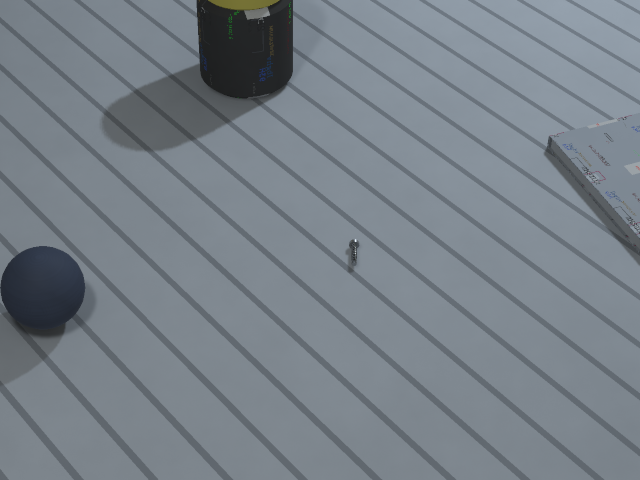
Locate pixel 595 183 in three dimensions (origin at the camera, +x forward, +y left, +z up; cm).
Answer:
(103.3, -21.2, 4.4)

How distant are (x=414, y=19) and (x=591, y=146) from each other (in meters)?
0.241

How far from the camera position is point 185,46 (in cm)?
118.8

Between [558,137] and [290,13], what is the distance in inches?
9.46

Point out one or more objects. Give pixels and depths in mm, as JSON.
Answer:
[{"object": "ball", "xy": [42, 287], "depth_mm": 888}]

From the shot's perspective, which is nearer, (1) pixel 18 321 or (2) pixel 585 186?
(1) pixel 18 321

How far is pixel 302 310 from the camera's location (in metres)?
0.943

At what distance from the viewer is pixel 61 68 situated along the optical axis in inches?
45.68

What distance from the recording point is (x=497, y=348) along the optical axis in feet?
3.014

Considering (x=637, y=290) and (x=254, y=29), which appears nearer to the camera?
(x=637, y=290)

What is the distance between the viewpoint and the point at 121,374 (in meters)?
0.896

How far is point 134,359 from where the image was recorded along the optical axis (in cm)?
90.6

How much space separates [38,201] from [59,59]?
0.630 ft

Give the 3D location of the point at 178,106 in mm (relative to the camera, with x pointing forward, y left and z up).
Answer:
(1121, 118, 112)

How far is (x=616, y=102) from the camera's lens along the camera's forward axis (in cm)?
113.4

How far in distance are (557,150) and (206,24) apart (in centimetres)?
30.1

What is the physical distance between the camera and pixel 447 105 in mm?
1128
